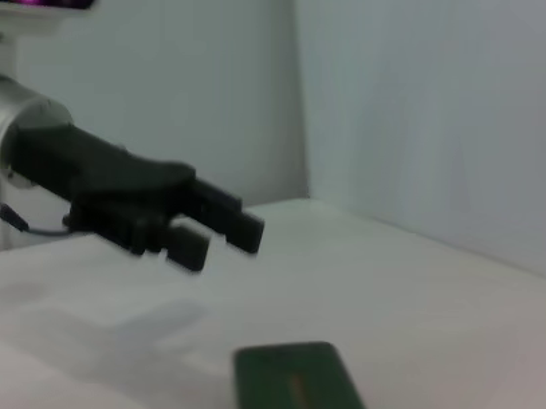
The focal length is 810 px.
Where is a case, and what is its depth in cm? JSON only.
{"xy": [302, 393], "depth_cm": 47.7}
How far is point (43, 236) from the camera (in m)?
0.864
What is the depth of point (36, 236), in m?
0.859
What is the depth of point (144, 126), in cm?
92.0
